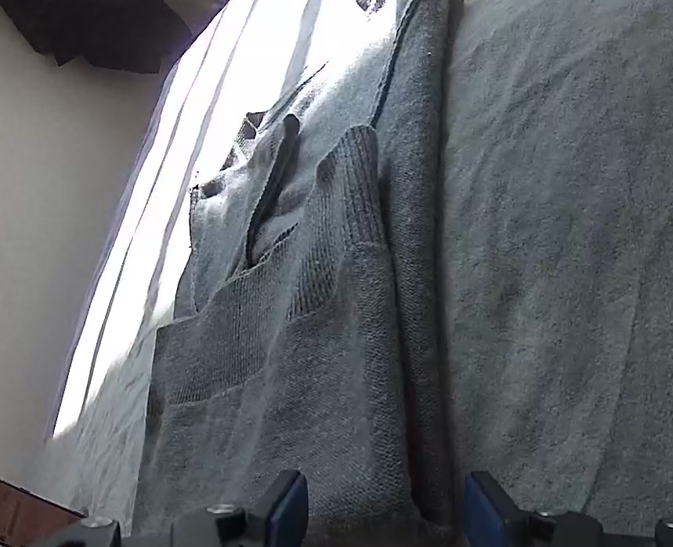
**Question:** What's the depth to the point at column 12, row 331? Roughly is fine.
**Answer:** That's 69 in.

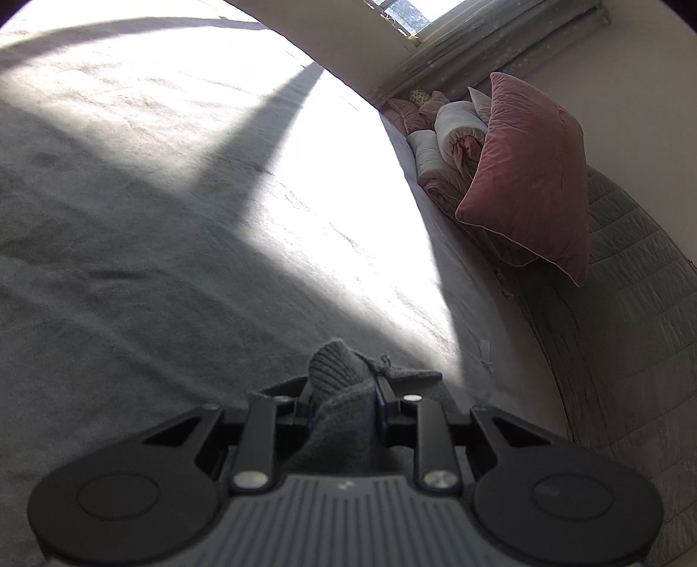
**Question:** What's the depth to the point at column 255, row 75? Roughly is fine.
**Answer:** That's 17 in.

